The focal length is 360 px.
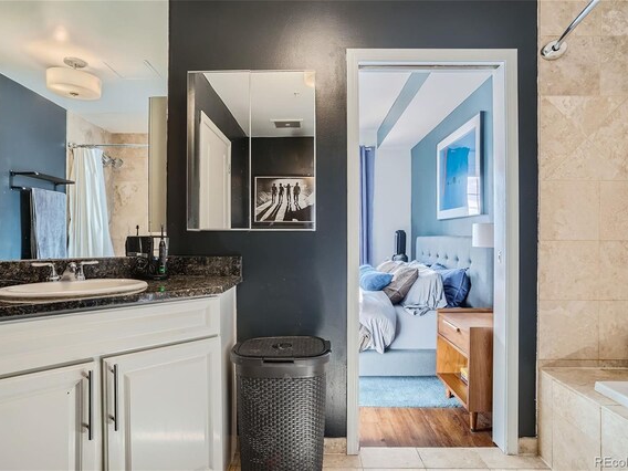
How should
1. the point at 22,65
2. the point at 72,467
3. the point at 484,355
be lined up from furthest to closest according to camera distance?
the point at 484,355 > the point at 22,65 > the point at 72,467

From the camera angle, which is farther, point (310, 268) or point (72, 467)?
point (310, 268)

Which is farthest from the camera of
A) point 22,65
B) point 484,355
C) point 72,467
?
point 484,355

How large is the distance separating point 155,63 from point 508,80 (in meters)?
1.88

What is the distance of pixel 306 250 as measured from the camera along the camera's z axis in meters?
1.96

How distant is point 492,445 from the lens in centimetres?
204

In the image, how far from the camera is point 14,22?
1761 millimetres

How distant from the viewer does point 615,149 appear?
1.91 meters

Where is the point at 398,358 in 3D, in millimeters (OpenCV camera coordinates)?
(654, 954, 2821)

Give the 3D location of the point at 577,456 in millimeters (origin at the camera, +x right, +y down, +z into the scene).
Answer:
(1193, 998, 1654)

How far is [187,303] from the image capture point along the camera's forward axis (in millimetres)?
1468

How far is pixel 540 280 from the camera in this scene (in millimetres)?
1932

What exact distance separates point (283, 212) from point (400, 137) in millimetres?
3556

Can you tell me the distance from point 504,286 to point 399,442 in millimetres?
1050

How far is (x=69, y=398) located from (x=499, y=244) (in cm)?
207

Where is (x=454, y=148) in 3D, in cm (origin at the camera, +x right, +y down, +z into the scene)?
(138, -85, 358)

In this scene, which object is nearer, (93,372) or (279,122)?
(93,372)

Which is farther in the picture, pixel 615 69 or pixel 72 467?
pixel 615 69

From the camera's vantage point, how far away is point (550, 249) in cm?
193

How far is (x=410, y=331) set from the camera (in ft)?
9.30

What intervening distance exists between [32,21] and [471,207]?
3.16m

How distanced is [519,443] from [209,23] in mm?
2771

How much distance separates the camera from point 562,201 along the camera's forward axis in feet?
6.30
